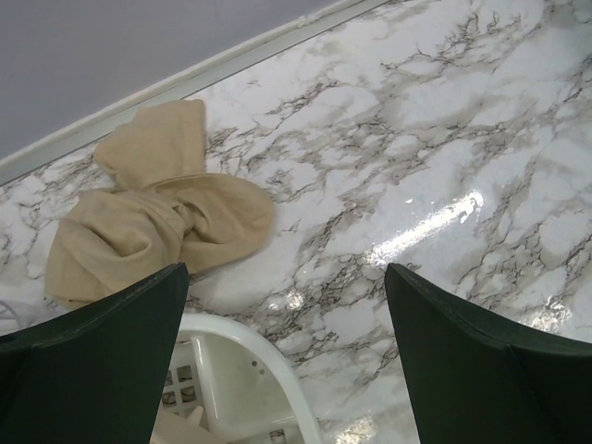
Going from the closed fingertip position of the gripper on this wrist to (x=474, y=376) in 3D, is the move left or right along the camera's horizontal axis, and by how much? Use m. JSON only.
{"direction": "right", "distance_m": 0.043}

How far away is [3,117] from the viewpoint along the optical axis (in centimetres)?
42.0

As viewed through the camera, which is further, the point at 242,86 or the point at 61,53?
the point at 242,86

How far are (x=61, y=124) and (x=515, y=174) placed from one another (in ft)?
1.90

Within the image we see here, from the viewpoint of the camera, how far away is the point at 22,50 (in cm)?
36.1

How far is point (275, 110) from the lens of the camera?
1.516 feet

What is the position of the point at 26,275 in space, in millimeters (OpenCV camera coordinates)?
(-327, 59, 431)

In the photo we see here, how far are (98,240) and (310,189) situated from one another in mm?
233

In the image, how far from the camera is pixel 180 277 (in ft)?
0.47

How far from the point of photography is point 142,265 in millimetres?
307

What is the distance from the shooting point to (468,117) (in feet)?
1.47

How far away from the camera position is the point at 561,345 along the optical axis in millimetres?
68

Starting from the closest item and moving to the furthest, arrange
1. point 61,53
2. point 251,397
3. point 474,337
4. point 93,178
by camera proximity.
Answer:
point 474,337
point 251,397
point 61,53
point 93,178

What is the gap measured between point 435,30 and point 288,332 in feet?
1.42

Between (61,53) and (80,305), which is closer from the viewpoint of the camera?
(80,305)

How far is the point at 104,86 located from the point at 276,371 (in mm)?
410

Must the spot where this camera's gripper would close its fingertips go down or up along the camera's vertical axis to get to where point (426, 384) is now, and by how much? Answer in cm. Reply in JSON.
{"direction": "down", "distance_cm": 2.6}

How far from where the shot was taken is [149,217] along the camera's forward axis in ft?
1.16

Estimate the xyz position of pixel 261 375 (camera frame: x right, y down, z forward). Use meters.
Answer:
(-0.039, 0.158, 0.383)

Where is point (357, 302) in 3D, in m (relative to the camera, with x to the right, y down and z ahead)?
(0.067, 0.085, 0.409)

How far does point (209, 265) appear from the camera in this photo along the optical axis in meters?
0.39

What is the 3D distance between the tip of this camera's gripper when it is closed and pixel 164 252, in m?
0.22

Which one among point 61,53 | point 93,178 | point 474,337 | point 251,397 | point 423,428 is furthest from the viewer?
point 93,178

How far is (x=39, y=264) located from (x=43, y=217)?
0.06 metres

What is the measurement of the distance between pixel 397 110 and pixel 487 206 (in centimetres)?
16.1

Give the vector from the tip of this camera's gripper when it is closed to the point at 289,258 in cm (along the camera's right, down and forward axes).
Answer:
(-0.3, 1.9, 27.3)
